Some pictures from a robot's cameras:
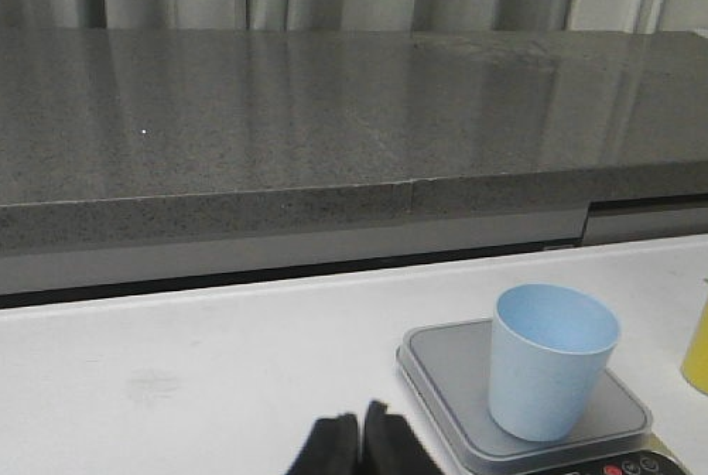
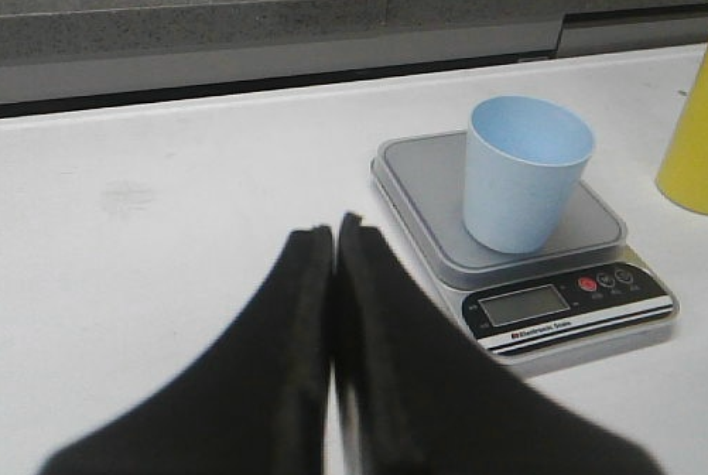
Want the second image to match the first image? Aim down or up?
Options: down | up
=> up
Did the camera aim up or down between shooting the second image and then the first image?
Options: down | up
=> up
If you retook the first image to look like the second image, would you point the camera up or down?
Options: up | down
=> down
